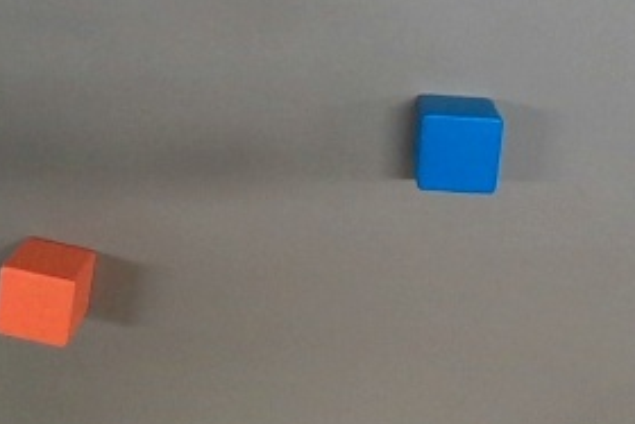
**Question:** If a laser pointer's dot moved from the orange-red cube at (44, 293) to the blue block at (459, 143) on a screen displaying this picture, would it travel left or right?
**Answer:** Right

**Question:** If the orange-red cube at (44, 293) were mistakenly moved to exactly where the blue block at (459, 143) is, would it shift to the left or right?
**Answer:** Right

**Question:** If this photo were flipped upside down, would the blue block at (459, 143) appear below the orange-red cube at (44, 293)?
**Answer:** Yes

